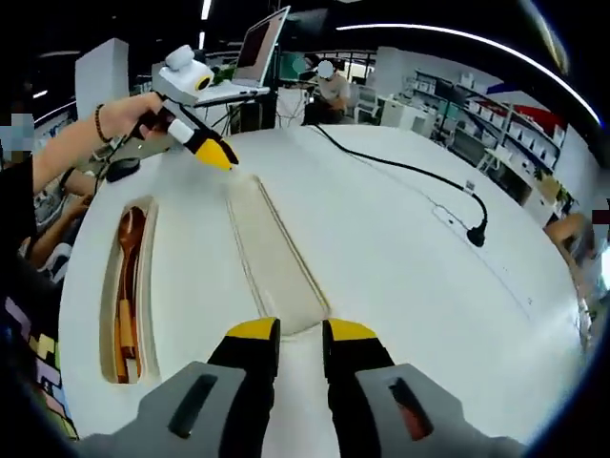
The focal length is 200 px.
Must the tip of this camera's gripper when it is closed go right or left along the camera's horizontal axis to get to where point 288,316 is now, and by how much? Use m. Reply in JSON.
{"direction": "left", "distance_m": 0.023}

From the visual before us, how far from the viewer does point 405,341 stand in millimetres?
135

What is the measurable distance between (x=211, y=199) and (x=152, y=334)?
0.188 meters

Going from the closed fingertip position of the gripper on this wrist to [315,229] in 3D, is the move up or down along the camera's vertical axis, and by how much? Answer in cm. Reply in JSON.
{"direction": "up", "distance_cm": 5.5}

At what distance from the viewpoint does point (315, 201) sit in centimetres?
26.6

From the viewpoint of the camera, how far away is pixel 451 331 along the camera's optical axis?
0.448ft

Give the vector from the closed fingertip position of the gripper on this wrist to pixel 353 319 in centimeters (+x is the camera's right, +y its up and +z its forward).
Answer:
(3.0, -2.0, 2.4)

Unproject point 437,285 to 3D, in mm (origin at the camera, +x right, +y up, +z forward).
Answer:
(146, -62, 178)

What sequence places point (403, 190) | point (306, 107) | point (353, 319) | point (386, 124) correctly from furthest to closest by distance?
point (386, 124) > point (306, 107) > point (403, 190) > point (353, 319)

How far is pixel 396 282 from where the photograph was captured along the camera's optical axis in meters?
0.180

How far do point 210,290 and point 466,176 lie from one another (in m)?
0.708

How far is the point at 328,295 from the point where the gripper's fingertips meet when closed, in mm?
41

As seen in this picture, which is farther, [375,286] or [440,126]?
[440,126]

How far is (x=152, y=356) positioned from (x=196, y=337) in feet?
0.154

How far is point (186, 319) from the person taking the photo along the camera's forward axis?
13.6 cm

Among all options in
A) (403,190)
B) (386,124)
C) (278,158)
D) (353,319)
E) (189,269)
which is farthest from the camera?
(386,124)

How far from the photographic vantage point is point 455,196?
34.0 centimetres

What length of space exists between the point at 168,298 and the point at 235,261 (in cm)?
7.7

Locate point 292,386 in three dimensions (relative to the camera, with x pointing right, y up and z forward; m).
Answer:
(-0.008, -0.110, 0.109)

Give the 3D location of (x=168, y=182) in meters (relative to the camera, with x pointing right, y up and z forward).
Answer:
(-0.231, 0.079, 0.282)

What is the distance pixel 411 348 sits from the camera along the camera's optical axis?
12.9 cm

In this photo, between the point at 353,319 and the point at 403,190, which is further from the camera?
the point at 403,190

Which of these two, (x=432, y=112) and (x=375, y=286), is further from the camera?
(x=432, y=112)

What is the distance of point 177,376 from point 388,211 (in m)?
0.286

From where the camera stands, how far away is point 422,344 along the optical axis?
131 mm

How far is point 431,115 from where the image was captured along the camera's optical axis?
8.541 ft

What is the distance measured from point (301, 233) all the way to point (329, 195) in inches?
3.56
